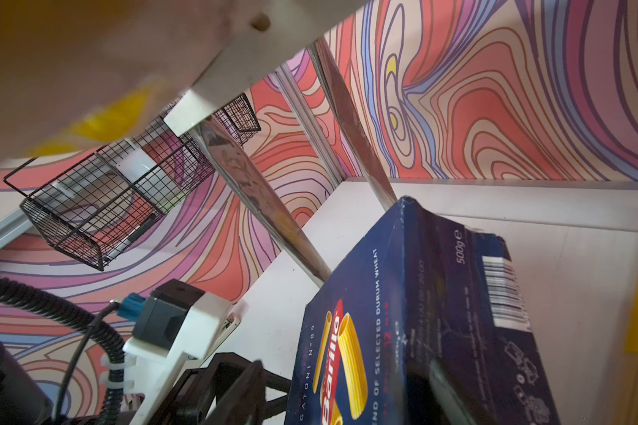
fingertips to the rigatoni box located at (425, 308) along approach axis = 0.4 inches
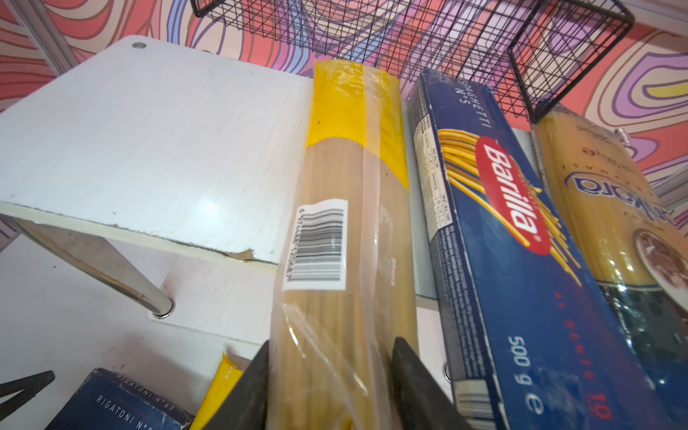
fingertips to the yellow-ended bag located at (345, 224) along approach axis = 1.4 inches
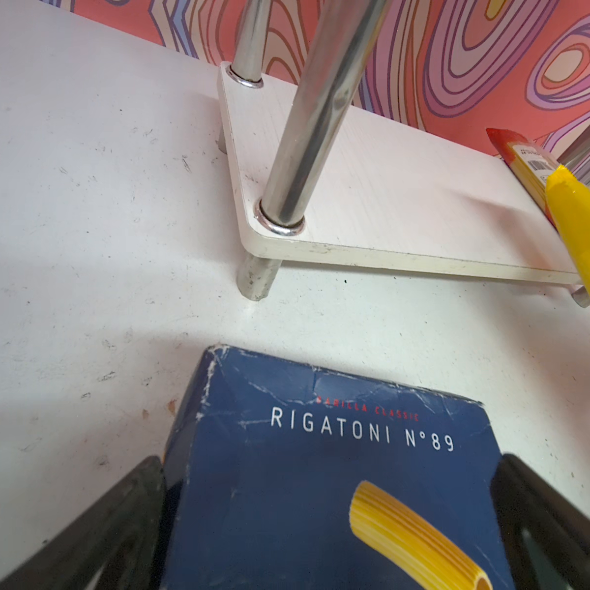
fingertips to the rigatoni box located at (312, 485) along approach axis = 0.5 inches
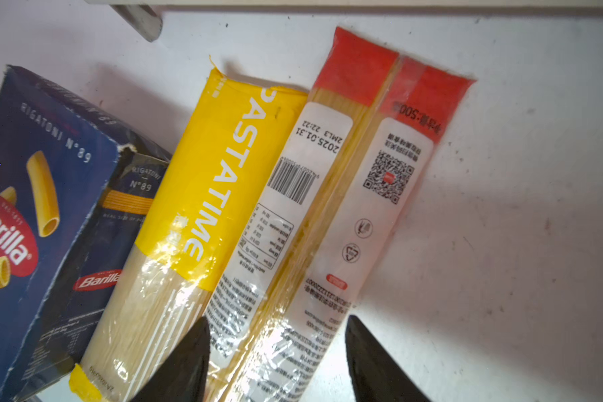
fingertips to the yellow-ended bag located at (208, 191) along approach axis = 3.4 inches
